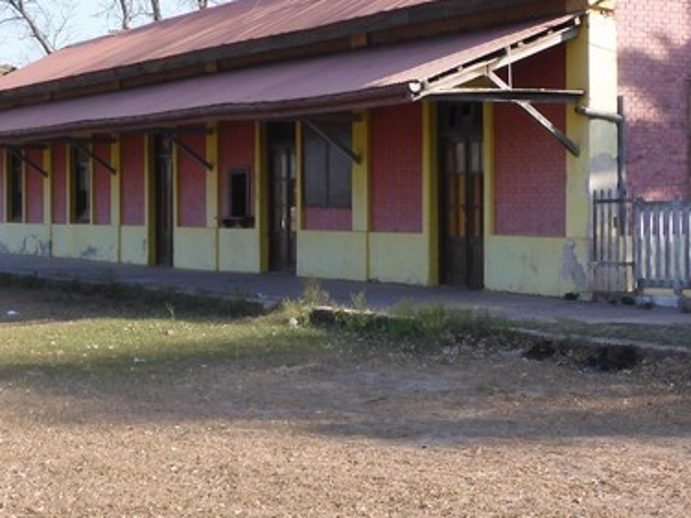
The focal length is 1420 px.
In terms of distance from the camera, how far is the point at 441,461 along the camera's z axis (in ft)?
27.0

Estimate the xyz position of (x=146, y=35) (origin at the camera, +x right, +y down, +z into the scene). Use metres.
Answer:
(-4.52, -5.07, 31.93)

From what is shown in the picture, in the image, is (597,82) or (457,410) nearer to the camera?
(457,410)

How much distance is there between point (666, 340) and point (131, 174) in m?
16.9

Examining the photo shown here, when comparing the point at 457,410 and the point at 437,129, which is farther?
the point at 437,129

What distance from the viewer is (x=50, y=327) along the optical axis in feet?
54.3

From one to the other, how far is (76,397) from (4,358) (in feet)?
9.15

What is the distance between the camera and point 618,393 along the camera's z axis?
431 inches

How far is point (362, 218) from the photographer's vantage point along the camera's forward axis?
812 inches

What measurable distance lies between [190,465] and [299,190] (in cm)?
1417

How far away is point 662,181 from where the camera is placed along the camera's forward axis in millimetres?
17753

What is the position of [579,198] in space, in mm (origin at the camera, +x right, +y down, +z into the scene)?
(2749, -720, 16894)

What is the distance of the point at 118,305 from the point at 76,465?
11.9m

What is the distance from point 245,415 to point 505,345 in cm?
413

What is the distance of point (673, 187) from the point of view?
17.9 m

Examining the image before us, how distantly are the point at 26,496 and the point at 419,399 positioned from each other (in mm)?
4193

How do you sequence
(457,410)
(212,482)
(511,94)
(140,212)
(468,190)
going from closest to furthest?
1. (212,482)
2. (457,410)
3. (511,94)
4. (468,190)
5. (140,212)

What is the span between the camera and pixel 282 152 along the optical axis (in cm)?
2287

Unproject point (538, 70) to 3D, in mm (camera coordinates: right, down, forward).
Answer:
(2401, -2340, 17763)

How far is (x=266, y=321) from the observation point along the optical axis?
16.2 m

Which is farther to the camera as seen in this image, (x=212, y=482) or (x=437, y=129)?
(x=437, y=129)

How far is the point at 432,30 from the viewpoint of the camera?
19.3 meters

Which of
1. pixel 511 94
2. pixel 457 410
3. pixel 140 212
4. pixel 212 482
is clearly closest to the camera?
pixel 212 482
